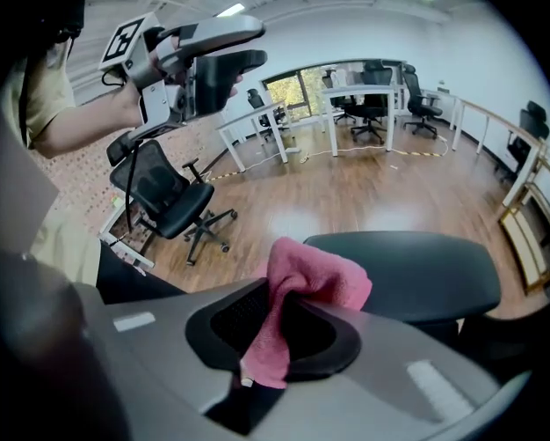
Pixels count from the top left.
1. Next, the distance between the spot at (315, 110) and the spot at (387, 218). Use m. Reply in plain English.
The spot at (387, 218) lies at a distance from the spot at (315, 110) of about 3.474 metres.
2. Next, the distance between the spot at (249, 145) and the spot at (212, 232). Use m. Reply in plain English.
The spot at (212, 232) lies at a distance from the spot at (249, 145) of about 2.610 metres.
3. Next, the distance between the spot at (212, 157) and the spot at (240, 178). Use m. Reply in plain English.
The spot at (240, 178) lies at a distance from the spot at (212, 157) of about 1.654 metres.
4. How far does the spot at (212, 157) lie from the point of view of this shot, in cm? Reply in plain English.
The spot at (212, 157) has a depth from the camera of 280.8 centimetres.
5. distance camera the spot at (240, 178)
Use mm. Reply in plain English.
Looking through the camera, the spot at (240, 178) is about 1841 millimetres away.
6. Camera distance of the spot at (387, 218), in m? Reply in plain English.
Seen from the camera, the spot at (387, 218) lies at a depth of 0.757 metres.
